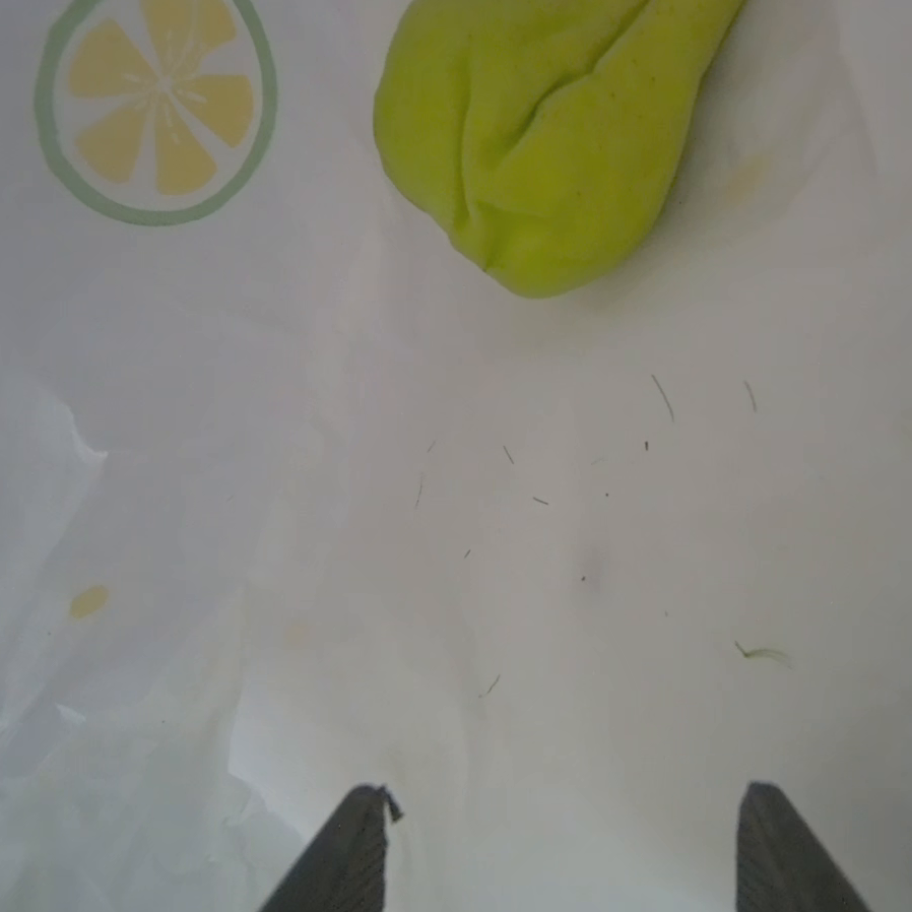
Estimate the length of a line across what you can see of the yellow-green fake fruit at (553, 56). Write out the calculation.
Physical span ~ 5.4 cm
Opposite edges: (414, 1), (691, 111)
Span in pixels = sqrt((691 - 414)**2 + (111 - 1)**2) = 298 px
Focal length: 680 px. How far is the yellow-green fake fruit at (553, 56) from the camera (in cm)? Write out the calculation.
Depth = focal length * physical span / span in pixels = 680 * 5.4 / 298 = 12.3 cm
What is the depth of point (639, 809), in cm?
13.3
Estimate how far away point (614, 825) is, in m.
0.138
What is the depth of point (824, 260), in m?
0.111
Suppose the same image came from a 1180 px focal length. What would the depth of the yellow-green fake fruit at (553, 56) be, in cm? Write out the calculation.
Depth = focal length * physical span / span in pixels = 1180 * 5.4 / 298 = 21.4 cm
